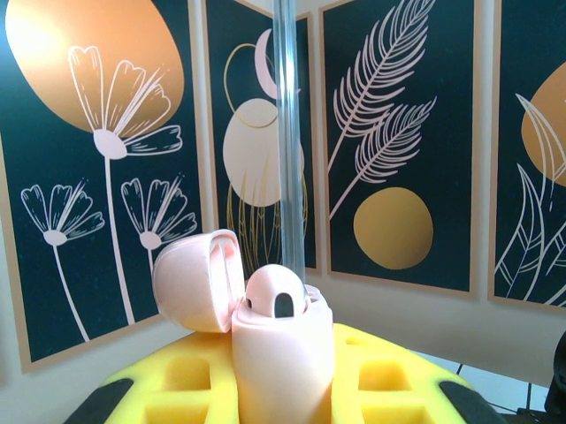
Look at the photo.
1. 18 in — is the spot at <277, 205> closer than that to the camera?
No
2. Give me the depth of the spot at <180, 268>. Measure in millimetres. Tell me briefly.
The spot at <180, 268> has a depth from the camera of 71 mm.
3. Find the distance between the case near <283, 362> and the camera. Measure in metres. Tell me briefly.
The case near <283, 362> lies at roughly 0.060 m from the camera.
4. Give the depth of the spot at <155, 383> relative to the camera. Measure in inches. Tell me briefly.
Relative to the camera, the spot at <155, 383> sits at a depth of 2.4 in.
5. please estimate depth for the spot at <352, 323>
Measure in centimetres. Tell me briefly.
From the viewpoint of this photo, the spot at <352, 323> is 84.0 cm away.
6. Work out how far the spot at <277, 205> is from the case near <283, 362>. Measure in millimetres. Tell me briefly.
Measured in 3D, the distance from the spot at <277, 205> to the case near <283, 362> is 823 mm.
